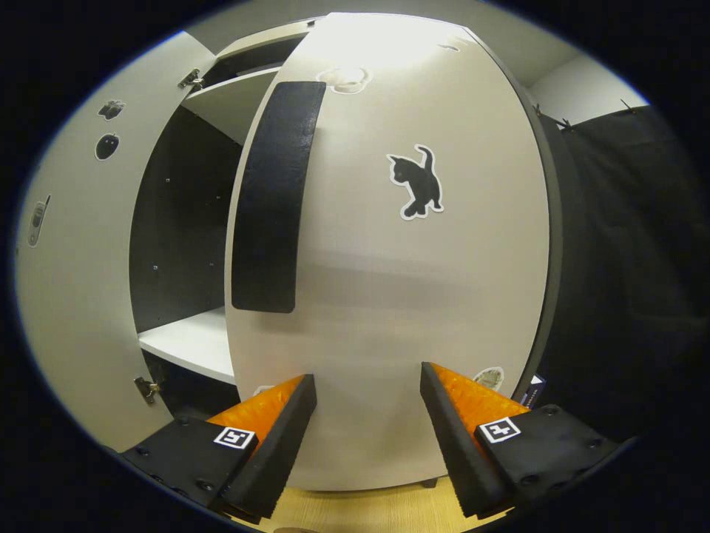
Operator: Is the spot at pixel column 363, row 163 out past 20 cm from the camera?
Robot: no
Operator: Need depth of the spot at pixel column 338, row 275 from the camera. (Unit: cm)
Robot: It's about 14.8 cm away.
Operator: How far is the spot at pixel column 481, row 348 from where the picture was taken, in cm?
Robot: Maybe 15.8 cm.
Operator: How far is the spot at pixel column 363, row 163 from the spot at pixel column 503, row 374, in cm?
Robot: That's roughly 23.0 cm.
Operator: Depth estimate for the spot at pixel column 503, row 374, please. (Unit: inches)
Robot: Depth: 6.4 in.
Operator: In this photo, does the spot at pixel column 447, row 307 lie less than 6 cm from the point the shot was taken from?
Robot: no
